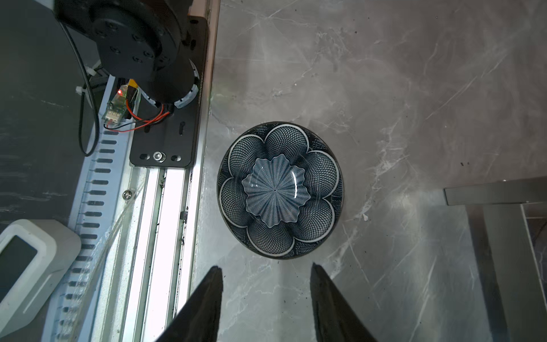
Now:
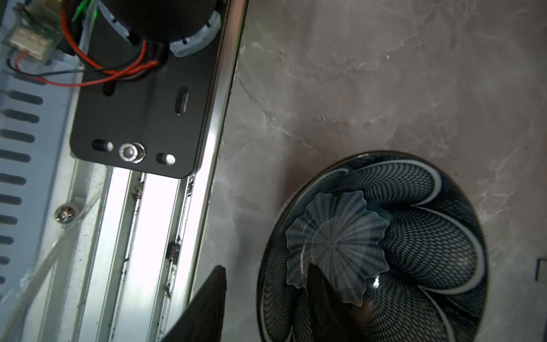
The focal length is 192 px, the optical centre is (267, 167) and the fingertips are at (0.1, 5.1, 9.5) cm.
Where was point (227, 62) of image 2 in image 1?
[205, 106]
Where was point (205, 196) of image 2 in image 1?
[199, 178]
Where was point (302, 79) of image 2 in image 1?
[246, 106]
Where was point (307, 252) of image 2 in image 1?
[260, 196]
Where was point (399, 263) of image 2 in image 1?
[313, 191]
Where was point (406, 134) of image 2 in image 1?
[317, 123]
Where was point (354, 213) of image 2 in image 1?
[284, 169]
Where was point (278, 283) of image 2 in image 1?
[242, 210]
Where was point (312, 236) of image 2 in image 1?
[262, 187]
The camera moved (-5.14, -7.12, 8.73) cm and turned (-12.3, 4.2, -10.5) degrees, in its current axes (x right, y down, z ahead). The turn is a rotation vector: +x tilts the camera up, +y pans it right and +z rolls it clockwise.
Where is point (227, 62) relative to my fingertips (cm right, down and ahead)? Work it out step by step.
Match in image 1: (205, 106)
Lens distortion: small
With the camera's turn undone = (205, 106) rotated by (12.3, -4.2, 10.5) degrees = (199, 41)
Shift in x = 199 - 227 = -28 px
Pixels from centre = 199 - 267 = -68 px
Depth = (focal length * move right - pixels from centre * move ahead) / shift = (192 * (-5.14) - (-68) * 8.73) / (-28) = (-986.88 - (-593.64)) / (-28) = -393.24 / (-28) = 14.0 cm
Right of the camera ≈ -2.9 cm
Down from the camera ≈ -7.1 cm
From the fingertips = (right, down, depth) - fingertips = (-2.9, -7.1, 14.0) - (0.1, 5.1, 9.5) = (-3.0, -12.2, 4.5) cm
Is that point where the fingertips would close? no
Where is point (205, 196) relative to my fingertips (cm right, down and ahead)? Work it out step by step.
Match in image 1: (199, 178)
Lens distortion: small
With the camera's turn undone = (199, 178) rotated by (12.3, -4.2, 10.5) degrees = (184, 122)
Shift in y = 122 - 196 = -74 px
Pixels from centre = 122 - 167 = -45 px
Depth = (focal length * move down - pixels from centre * move ahead) / shift = (192 * (-7.12) - (-45) * 8.73) / (-74) = (-1367.04 - (-392.85)) / (-74) = -974.19 / (-74) = 13.2 cm
Right of the camera = (x - centre x) * depth / focal length = (205 - 267) * 13.2 / 192 = -4.3 cm
Down from the camera = (y - centre y) * depth / focal length = (196 - 167) * 13.2 / 192 = 2.0 cm
From the fingertips = (right, down, depth) - fingertips = (-4.3, 2.0, 13.2) - (0.1, 5.1, 9.5) = (-4.4, -3.1, 3.7) cm
Is that point where the fingertips would close? no
